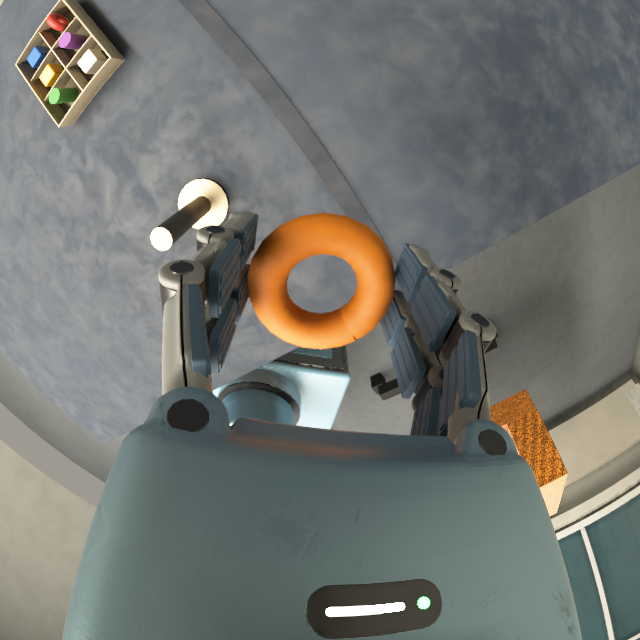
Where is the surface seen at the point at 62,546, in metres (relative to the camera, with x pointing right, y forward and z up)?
(-3.842, 2.650, -3.380)

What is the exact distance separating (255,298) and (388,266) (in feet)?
0.217

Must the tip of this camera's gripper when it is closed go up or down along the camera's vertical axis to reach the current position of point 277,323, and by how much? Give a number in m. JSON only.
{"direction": "down", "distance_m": 0.019}

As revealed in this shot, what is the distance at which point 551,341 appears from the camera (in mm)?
1429

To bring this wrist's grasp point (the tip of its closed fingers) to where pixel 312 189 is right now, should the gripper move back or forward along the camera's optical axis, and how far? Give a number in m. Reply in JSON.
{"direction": "forward", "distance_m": 0.208}

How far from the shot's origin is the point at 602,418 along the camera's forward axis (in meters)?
1.522

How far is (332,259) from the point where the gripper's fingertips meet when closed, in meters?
0.270

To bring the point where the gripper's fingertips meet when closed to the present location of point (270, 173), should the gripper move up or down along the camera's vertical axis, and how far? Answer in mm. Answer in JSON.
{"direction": "up", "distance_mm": 158}

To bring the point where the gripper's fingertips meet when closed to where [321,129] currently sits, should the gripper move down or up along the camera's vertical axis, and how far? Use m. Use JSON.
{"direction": "up", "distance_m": 0.200}

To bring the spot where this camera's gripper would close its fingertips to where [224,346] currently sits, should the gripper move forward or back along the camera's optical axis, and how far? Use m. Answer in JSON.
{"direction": "back", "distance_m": 0.028}

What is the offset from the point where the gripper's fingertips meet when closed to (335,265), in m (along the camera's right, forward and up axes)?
(0.019, 0.268, 0.056)

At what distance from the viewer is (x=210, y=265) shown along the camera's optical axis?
103 mm

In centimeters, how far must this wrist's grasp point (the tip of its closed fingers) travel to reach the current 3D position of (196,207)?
24.6

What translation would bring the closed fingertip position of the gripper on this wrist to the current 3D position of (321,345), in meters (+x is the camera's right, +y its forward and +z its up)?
(-0.001, 0.019, -0.030)

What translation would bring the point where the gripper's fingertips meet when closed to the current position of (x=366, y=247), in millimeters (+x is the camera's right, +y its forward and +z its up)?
(19, -9, 16)

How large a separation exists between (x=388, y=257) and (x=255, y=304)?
0.226 ft

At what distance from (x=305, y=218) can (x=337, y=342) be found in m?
0.067

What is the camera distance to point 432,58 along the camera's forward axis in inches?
9.99

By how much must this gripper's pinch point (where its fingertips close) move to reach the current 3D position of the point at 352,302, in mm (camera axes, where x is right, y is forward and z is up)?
(15, 15, -8)

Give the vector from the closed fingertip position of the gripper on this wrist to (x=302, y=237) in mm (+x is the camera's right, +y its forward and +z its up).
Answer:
(-10, -14, 19)
